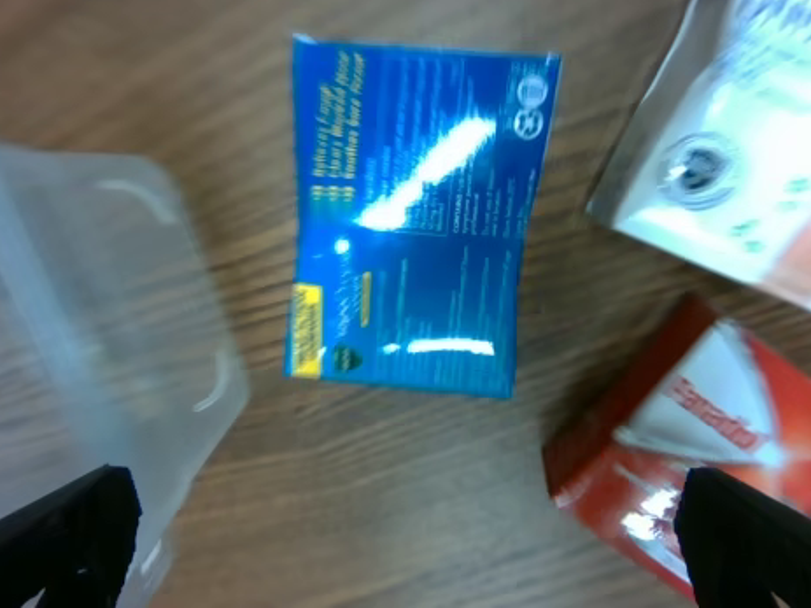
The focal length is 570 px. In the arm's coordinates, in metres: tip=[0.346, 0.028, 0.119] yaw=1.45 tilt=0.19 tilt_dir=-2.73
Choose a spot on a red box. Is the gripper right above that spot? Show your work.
Red box: pixel (713, 405)
Spot straight below the gripper: (429, 321)
Offset right in the picture ≈ 0.094 m
Offset up in the picture ≈ -0.026 m
Picture right, in the arm's axes = (cos(yaw), sin(yaw)) = (cos(1.45), sin(1.45)) = (0.121, 0.993)
Picture up, in the arm's axes = (-sin(yaw), cos(yaw)) = (-0.993, 0.121)
Move = offset right × picture right + offset up × picture up = 0.094 × (0.121, 0.993) + (-0.026) × (-0.993, 0.121) = (0.037, 0.090) m
Goal = tip + move = (0.346, 0.028) + (0.037, 0.090) = (0.383, 0.118) m
Length of the move = √(0.037² + 0.090²) = 0.097 m
Lined up (within 0.02 m)? 0.097 ≥ 0.02, so no
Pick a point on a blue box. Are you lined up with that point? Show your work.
Blue box: pixel (423, 120)
Spot straight below the gripper: (429, 321)
Offset right in the picture ≈ -0.004 m
Offset up in the picture ≈ 0.063 m
Picture right, in the arm's axes = (cos(yaw), sin(yaw)) = (cos(1.45), sin(1.45)) = (0.121, 0.993)
Picture up, in the arm's axes = (-sin(yaw), cos(yaw)) = (-0.993, 0.121)
Move = offset right × picture right + offset up × picture up = -0.004 × (0.121, 0.993) + 0.063 × (-0.993, 0.121) = (-0.063, 0.004) m
Goal = tip + move = (0.346, 0.028) + (-0.063, 0.004) = (0.283, 0.032) m
Length of the move = √((-0.063)² + 0.004²) = 0.063 m
Lined up (within 0.02 m)? 0.063 ≥ 0.02, so no
